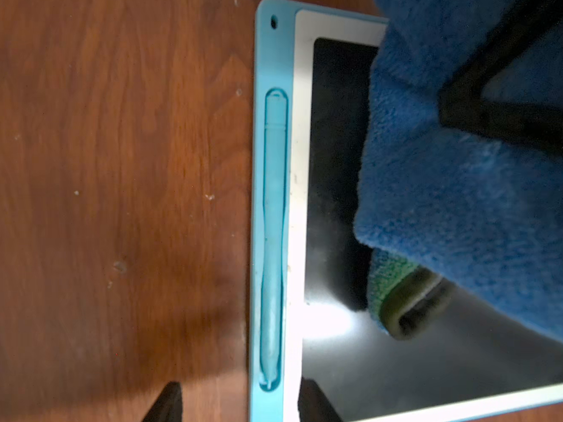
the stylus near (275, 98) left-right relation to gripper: Right
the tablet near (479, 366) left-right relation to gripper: Right
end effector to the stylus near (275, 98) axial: 6.7 centimetres
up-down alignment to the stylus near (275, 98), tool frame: 8.0 centimetres up
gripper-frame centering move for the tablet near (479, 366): 13.3 centimetres to the right, then 4.8 centimetres down
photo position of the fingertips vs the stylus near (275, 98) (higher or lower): Lower
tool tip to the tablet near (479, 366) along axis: 4.7 centimetres
